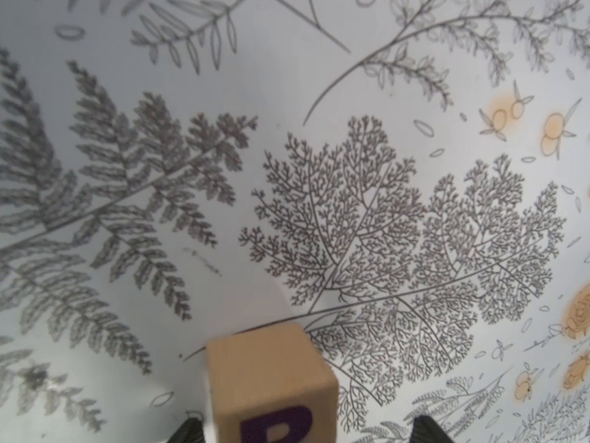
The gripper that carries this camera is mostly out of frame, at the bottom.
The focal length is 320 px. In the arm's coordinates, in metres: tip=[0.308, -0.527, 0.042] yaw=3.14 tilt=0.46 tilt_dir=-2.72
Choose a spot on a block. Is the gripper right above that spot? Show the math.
Block: at (272, 376)
Going straight down, the gripper lands at: (303, 430)
Error right in the picture ≈ -0.011 m
Error up in the picture ≈ 0.024 m
Picture right, in the arm's axes = (cos(yaw), sin(yaw)) = (cos(3.14), sin(3.14)) = (-1.000, 0.002)
Picture up, in the arm's axes = (-sin(yaw), cos(yaw)) = (-0.002, -1.000)
Move = error right × picture right + error up × picture up = -0.011 × (-1.000, 0.002) + 0.024 × (-0.002, -1.000) = (0.011, -0.024) m
Goal = tip + move = (0.308, -0.527) + (0.011, -0.024) = (0.319, -0.551) m
Length of the move = √(0.011² + (-0.024)²) = 0.026 m
Lined up (within 0.02 m)? 0.026 ≥ 0.02, so no
